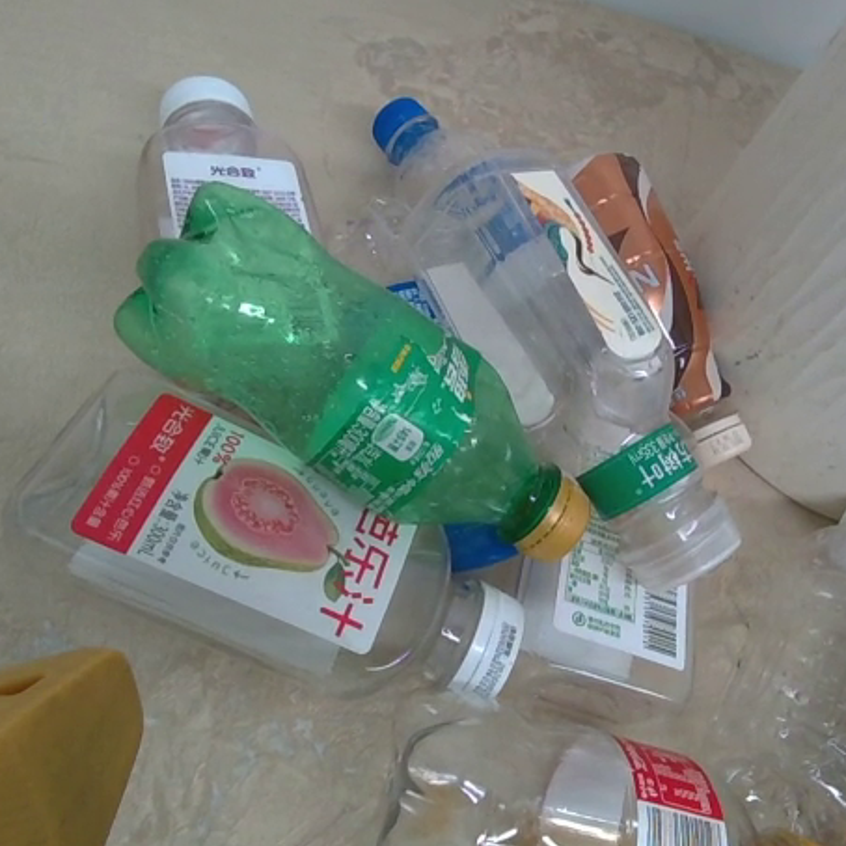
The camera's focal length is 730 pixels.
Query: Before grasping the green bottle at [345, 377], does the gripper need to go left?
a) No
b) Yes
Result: b
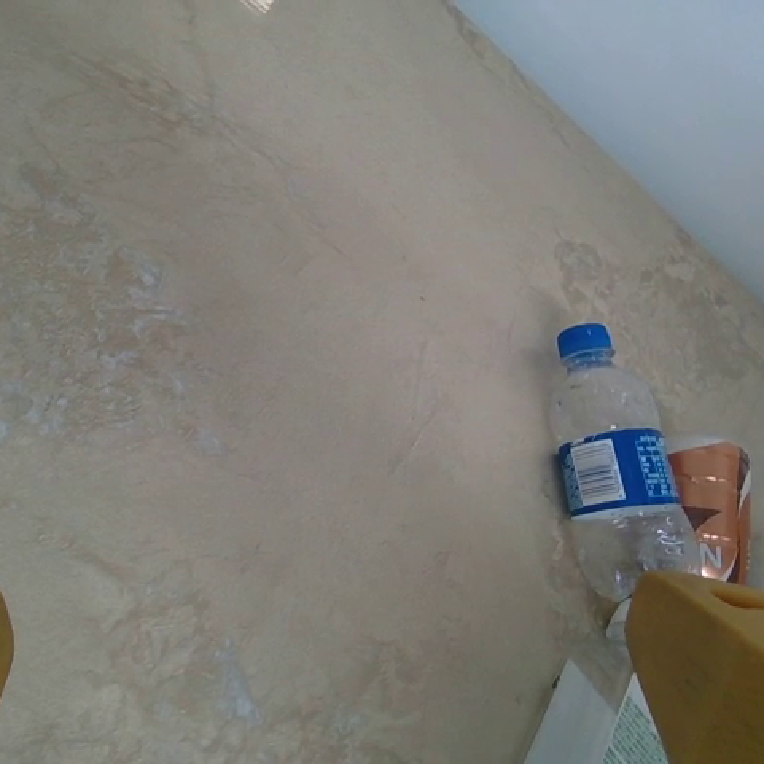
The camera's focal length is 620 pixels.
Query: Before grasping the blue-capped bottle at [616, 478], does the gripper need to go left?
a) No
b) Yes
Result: a
